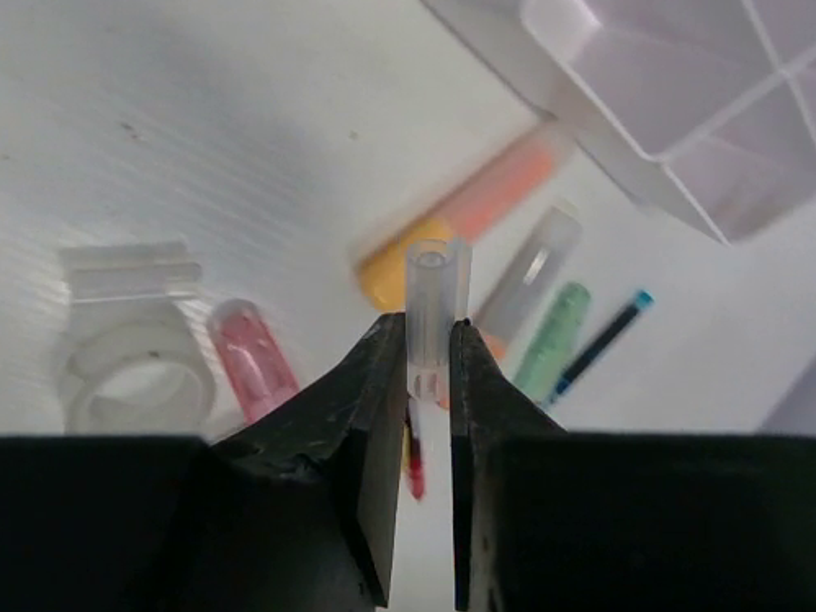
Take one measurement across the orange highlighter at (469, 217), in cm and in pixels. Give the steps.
Actual size ~ 2.1 cm
Opposite edges: (450, 196), (483, 233)
Apparent size = sqrt((483 - 450)**2 + (233 - 196)**2) = 50 px
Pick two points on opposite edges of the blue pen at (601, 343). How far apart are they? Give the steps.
Actual size ~ 9.3 cm
Opposite edges: (548, 398), (648, 295)
Apparent size = sqrt((648 - 548)**2 + (398 - 295)**2) = 144 px
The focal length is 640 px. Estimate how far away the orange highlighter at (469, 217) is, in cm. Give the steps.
Depth = focal length * actual size / apparent size = 640 * 2.1 / 50 = 26.9 cm
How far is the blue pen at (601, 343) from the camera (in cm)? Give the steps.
Depth = focal length * actual size / apparent size = 640 * 9.3 / 144 = 41.3 cm
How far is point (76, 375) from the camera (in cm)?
22.0
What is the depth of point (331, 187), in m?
0.249
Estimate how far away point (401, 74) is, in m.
0.243
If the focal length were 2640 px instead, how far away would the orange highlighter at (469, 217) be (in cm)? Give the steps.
Depth = focal length * actual size / apparent size = 2640 * 2.1 / 50 = 110.9 cm
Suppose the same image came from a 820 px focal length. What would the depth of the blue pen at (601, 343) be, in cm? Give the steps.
Depth = focal length * actual size / apparent size = 820 * 9.3 / 144 = 53.0 cm
